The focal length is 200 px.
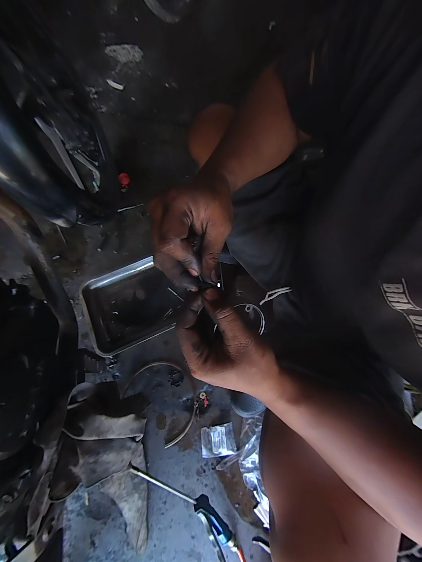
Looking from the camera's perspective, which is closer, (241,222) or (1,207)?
(1,207)

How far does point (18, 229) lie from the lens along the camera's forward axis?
298mm

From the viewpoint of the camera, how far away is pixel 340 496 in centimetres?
21.7

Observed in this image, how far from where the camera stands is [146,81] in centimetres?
97.2

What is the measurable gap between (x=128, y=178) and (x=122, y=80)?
1.934ft

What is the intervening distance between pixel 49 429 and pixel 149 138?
101.6 cm

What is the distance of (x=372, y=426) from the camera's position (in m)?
0.211

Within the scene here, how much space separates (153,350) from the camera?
0.615 metres

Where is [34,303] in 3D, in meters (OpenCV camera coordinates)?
(-0.245, 0.032, 0.274)

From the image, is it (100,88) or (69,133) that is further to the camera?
(100,88)

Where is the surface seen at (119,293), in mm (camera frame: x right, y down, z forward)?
(-306, 44, 661)

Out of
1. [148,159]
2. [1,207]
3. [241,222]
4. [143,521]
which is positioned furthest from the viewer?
[148,159]

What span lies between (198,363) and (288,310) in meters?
0.274

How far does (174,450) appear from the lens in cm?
55.0

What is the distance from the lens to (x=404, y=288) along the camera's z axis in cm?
16.4

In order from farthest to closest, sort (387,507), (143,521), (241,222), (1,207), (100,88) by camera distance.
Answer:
(100,88) > (143,521) > (241,222) > (1,207) > (387,507)

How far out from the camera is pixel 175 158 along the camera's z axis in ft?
2.775

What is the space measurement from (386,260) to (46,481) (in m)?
0.481

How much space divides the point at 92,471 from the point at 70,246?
2.218ft

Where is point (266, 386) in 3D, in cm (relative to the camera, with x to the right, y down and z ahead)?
(5.1, 9.7, 18.1)

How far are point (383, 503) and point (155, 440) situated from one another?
0.546 metres

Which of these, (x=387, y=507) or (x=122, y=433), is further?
(x=122, y=433)

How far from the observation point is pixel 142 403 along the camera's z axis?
0.545m
